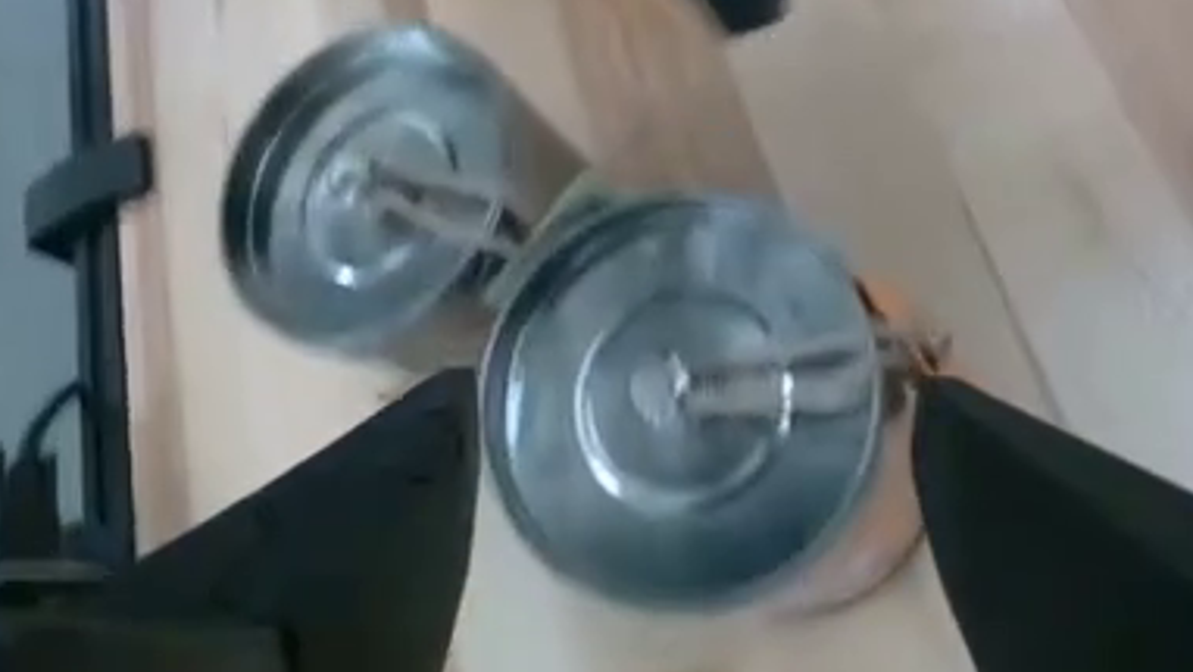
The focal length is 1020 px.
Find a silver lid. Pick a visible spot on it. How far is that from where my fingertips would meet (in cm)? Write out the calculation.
Where the fingertips would meet: pixel (710, 420), depth ≈ 10.9 cm
Silver lid: pixel (676, 501), depth ≈ 16.9 cm
Forward = object depth − fingertip depth = 16.9 − 10.9 = 6.0 cm
Right of the fingertips ≈ 0.0 cm
Down from the fingertips ≈ 2.4 cm
Distance = √(forward² + right² + down²) = √(6.0² + 0.0² + 2.4²) = 6.5 cm
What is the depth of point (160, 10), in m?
0.399
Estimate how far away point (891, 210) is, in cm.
26.2
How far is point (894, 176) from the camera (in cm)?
26.5
